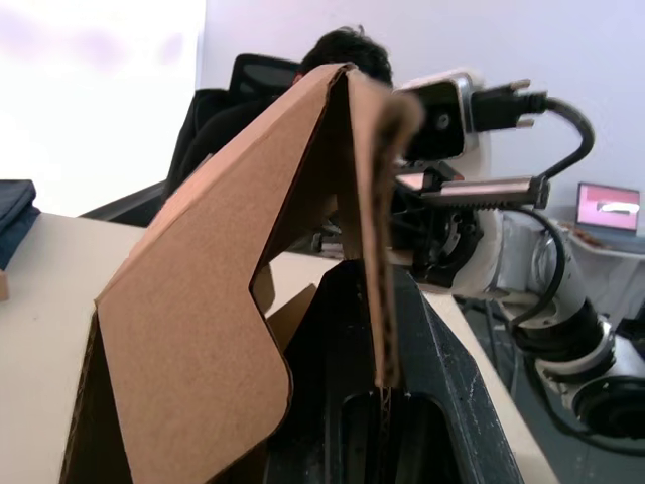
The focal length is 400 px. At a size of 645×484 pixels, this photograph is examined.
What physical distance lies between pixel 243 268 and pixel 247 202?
1.1 cm

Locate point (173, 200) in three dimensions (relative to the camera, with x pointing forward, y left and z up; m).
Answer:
(0.089, 0.034, 0.009)

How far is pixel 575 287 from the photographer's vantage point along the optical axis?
29.6 cm

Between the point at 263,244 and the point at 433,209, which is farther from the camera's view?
the point at 433,209

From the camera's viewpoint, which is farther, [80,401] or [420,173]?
[420,173]

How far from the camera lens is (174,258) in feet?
0.236

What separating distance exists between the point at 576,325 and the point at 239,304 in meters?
0.325

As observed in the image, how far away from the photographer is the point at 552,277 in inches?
11.19

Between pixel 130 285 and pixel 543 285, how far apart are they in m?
0.292

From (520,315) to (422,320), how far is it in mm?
282

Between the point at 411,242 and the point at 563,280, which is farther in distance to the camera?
the point at 563,280

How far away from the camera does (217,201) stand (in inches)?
2.75

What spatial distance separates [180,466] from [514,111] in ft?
0.586

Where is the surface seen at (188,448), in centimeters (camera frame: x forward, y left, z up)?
(6.2, 2.1, -3.3)

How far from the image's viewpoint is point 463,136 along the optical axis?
0.190m

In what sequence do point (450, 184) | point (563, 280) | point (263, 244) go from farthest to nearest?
point (563, 280) > point (450, 184) > point (263, 244)

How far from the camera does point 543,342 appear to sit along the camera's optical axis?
316 mm

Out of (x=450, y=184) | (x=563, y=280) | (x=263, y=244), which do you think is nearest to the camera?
(x=263, y=244)

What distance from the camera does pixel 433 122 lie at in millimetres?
194

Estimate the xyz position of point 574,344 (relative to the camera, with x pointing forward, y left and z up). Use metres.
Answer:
(0.311, -0.200, -0.083)

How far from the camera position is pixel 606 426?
31.9 cm

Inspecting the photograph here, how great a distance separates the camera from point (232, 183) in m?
0.069

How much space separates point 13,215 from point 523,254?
2.271ft
